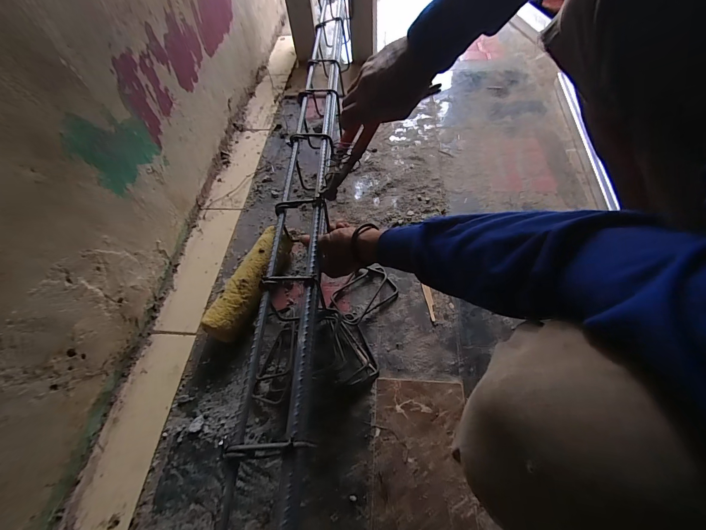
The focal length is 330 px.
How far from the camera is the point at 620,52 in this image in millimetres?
359

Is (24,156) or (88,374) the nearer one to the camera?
(24,156)

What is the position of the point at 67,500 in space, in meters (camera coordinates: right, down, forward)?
(-0.403, 0.332, 0.462)

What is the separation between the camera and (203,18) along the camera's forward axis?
2.594ft

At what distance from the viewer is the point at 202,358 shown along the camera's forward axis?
21.87 inches

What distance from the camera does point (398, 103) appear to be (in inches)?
16.31

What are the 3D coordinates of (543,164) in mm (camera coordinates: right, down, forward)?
(461, -242, 792)

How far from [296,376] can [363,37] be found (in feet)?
3.941

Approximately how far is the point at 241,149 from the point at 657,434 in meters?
0.954

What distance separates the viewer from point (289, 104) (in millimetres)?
1011

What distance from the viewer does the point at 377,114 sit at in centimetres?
42.7

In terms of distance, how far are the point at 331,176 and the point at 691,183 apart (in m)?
0.432

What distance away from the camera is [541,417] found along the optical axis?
0.167m

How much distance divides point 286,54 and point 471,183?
915 millimetres

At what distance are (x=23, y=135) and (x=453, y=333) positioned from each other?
0.651 meters

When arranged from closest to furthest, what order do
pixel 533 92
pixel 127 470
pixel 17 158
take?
pixel 17 158 → pixel 127 470 → pixel 533 92

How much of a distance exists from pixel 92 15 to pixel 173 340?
1.693 feet

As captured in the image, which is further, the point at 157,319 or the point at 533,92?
the point at 533,92

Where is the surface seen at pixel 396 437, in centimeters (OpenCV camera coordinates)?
(6.3, 25.3, 48.1)

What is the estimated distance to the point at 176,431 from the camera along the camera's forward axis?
50.4cm

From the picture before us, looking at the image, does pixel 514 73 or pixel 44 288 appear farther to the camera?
pixel 514 73

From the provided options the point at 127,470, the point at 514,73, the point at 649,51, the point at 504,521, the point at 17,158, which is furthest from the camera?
the point at 514,73

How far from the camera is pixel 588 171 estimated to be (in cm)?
77.4
